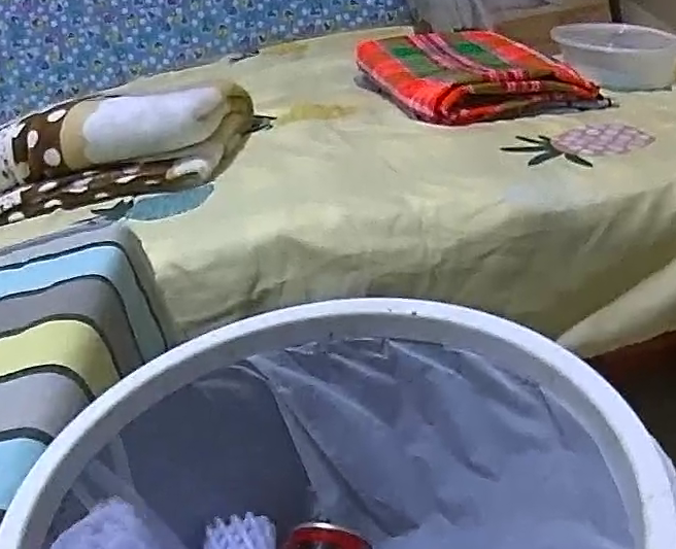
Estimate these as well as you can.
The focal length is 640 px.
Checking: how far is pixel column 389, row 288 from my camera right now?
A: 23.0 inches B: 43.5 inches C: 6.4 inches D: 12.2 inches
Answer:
A: 23.0 inches
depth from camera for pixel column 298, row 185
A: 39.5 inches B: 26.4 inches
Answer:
B: 26.4 inches
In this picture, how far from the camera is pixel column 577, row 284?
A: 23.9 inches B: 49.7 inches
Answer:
A: 23.9 inches
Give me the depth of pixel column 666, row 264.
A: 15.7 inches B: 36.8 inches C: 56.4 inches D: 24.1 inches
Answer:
D: 24.1 inches
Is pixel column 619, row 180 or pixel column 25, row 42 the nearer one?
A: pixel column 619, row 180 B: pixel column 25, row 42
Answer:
A: pixel column 619, row 180
